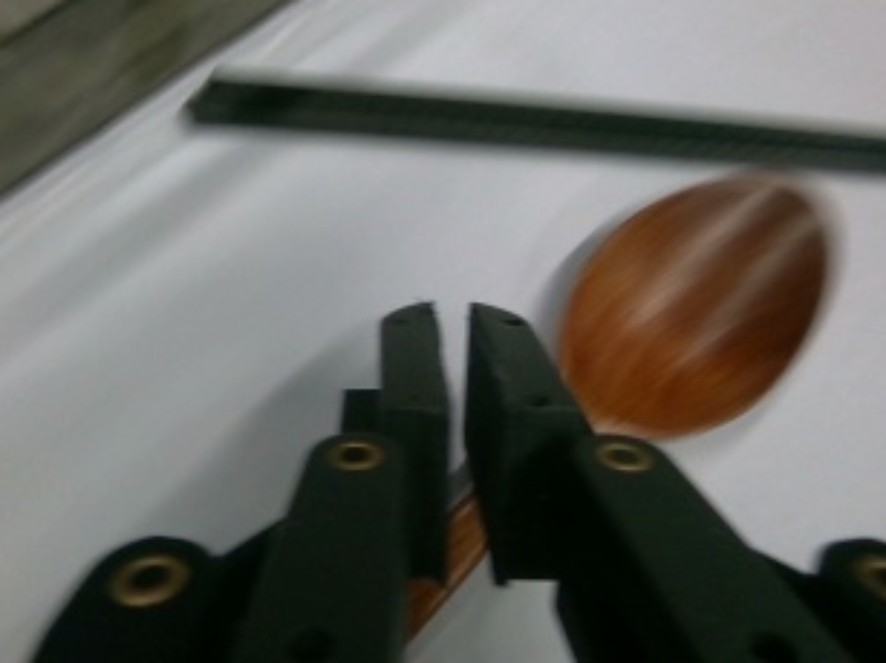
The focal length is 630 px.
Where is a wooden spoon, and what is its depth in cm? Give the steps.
Location: (694, 298)
Edge pixels: (646, 208), (747, 409)
Span in pixels = √((747 − 646)² + (409 − 208)²) = 225 px
Real span ≈ 4.3 cm
Distance = focal length × real span ÷ span in pixels = 630 × 4.3 ÷ 225 = 12.0 cm
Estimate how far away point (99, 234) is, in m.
0.134
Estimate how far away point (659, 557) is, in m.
0.055
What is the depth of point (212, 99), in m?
0.145
